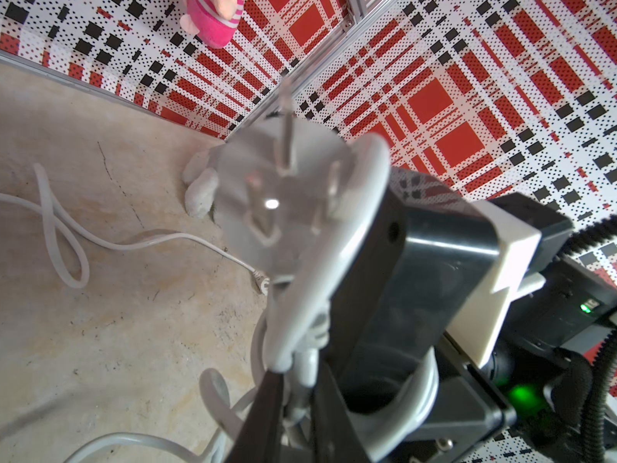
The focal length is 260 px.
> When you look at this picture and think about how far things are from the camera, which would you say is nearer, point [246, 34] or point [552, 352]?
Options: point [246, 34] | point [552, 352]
point [552, 352]
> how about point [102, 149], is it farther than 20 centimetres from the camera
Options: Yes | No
Yes
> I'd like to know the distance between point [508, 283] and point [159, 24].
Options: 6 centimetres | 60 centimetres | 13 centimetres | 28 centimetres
60 centimetres
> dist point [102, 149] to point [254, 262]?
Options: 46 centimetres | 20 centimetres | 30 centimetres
46 centimetres
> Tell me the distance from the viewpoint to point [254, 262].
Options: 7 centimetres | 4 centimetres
7 centimetres
